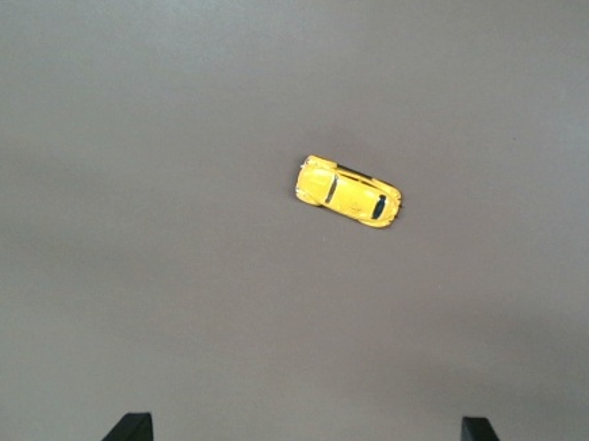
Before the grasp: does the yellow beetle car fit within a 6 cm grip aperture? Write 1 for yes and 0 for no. 1
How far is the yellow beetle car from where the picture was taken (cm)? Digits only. 51.8
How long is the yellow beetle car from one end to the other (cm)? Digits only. 10.8
